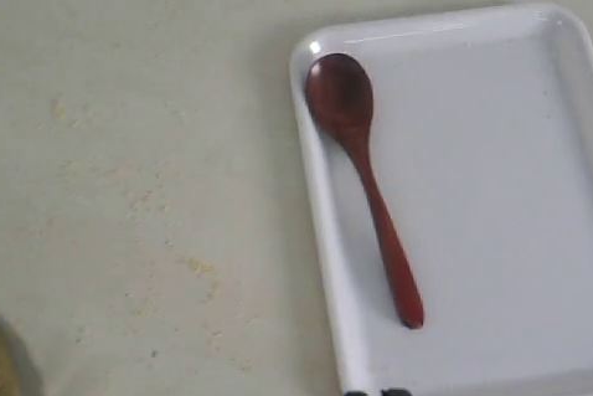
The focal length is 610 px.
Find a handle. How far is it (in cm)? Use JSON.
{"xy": [403, 288], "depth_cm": 34.8}
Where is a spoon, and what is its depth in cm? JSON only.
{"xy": [338, 81], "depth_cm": 37.6}
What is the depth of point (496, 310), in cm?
35.5
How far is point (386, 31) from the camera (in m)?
0.396
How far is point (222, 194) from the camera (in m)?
0.370
